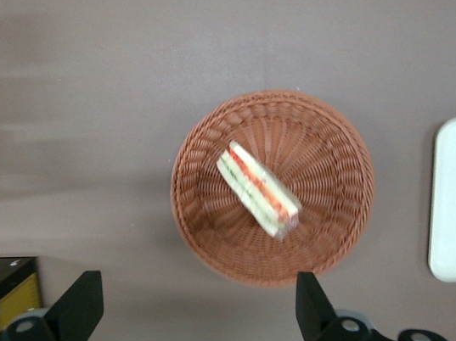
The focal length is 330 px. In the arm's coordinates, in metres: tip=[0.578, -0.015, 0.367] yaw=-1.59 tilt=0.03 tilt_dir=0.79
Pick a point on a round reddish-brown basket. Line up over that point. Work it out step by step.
Round reddish-brown basket: at (340, 216)
Going straight down, the gripper lands at: (222, 175)
Gap right in the picture ≈ 0.180 m
Gap up in the picture ≈ -0.069 m
Picture right, in the arm's axes = (cos(yaw), sin(yaw)) = (cos(-1.59), sin(-1.59)) = (-0.019, -1.000)
Picture up, in the arm's axes = (-sin(yaw), cos(yaw)) = (1.000, -0.019)
Move = gap right × picture right + gap up × picture up = 0.180 × (-0.019, -1.000) + (-0.069) × (1.000, -0.019) = (-0.072, -0.179) m
New position = tip + move = (0.578, -0.015) + (-0.072, -0.179) = (0.506, -0.194) m
Distance to move = √((-0.072)² + (-0.179)²) = 0.193 m
Lined up to begin with (within 0.02 m)? 0.193 ≥ 0.02, so no
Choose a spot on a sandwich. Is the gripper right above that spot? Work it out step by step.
Sandwich: at (258, 189)
Going straight down, the gripper lands at: (222, 175)
Gap right in the picture ≈ 0.049 m
Gap up in the picture ≈ -0.011 m
Picture right, in the arm's axes = (cos(yaw), sin(yaw)) = (cos(-1.59), sin(-1.59)) = (-0.019, -1.000)
Picture up, in the arm's axes = (-sin(yaw), cos(yaw)) = (1.000, -0.019)
Move = gap right × picture right + gap up × picture up = 0.049 × (-0.019, -1.000) + (-0.011) × (1.000, -0.019) = (-0.012, -0.049) m
New position = tip + move = (0.578, -0.015) + (-0.012, -0.049) = (0.566, -0.064) m
Distance to move = √((-0.012)² + (-0.049)²) = 0.050 m
Lined up (within 0.02 m)? 0.050 ≥ 0.02, so no
